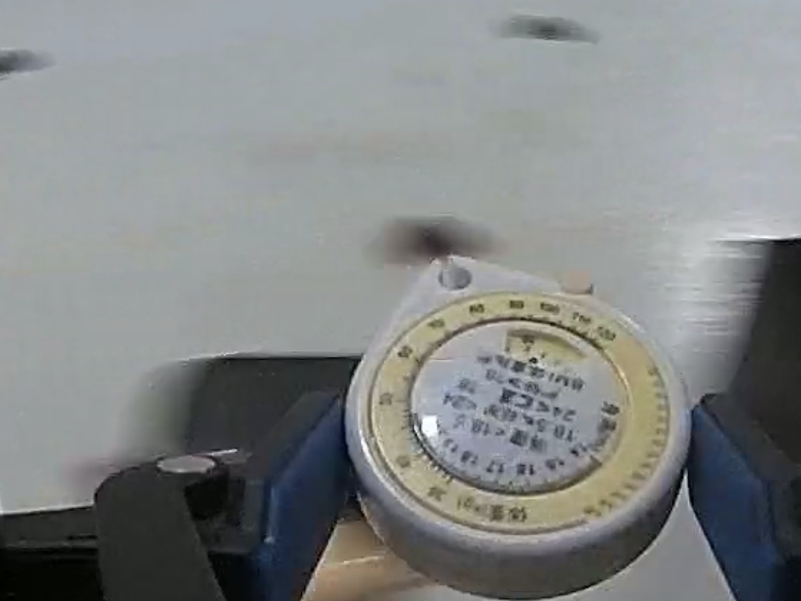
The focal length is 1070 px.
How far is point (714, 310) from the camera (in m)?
0.35
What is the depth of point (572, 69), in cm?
47.9
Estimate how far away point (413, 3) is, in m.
0.52
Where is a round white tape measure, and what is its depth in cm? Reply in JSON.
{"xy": [517, 426], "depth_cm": 13.0}
